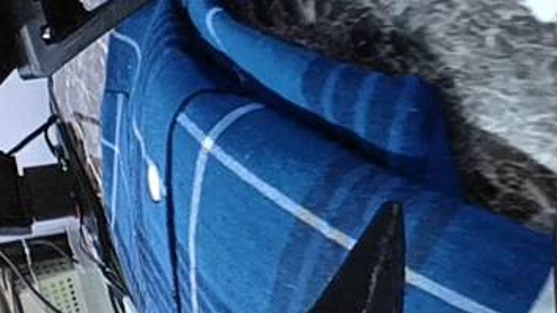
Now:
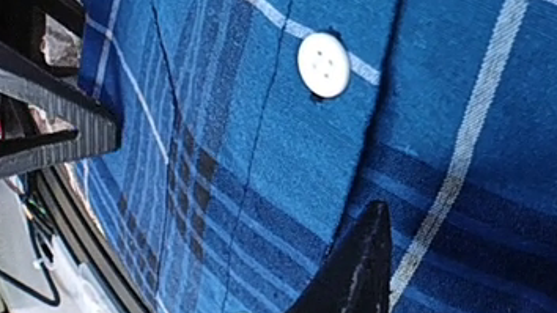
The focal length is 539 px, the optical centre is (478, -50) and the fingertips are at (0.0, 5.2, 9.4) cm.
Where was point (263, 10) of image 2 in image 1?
[142, 147]
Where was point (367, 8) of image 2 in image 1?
[161, 153]
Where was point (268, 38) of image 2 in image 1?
[144, 164]
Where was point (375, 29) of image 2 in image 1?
[163, 164]
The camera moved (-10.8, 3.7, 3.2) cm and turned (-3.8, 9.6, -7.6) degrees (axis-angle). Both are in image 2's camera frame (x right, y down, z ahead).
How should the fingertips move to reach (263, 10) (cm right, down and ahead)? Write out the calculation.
Same point in image 1: (142, 147)
Lens distortion: too large to triangulate
Estimated depth ~ 10.7 cm
Right of the camera ~ -4.5 cm
Down from the camera ~ 1.3 cm
Offset = (right, down, depth) - fingertips = (-4.5, 1.3, 10.7) - (0.0, 5.2, 9.4) = (-4.5, -3.9, 1.3) cm
Between the fingers? no
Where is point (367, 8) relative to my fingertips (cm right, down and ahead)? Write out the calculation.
Same point in image 1: (161, 153)
Lens distortion: too large to triangulate
Estimated depth ~ 9.4 cm
Right of the camera = (x - centre x) * depth / focal length = (367 - 478) * 9.4 / 539 = -1.9 cm
Down from the camera = (y - centre y) * depth / focal length = (8 - (-50)) * 9.4 / 539 = 1.0 cm
Offset = (right, down, depth) - fingertips = (-1.9, 1.0, 9.4) - (0.0, 5.2, 9.4) = (-1.9, -4.2, 0.0) cm
Between the fingers? no
